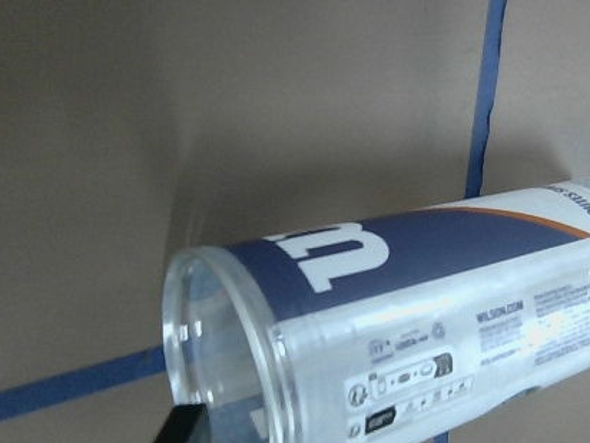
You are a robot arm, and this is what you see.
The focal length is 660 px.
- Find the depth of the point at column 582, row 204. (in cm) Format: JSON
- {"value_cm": 22.0}
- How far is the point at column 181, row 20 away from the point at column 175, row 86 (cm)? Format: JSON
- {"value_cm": 1.8}
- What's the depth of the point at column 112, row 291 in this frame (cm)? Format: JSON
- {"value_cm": 20.1}
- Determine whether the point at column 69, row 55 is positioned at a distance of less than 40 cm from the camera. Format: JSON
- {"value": true}
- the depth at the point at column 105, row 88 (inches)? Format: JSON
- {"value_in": 7.2}
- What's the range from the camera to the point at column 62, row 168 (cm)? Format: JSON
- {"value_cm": 18.4}
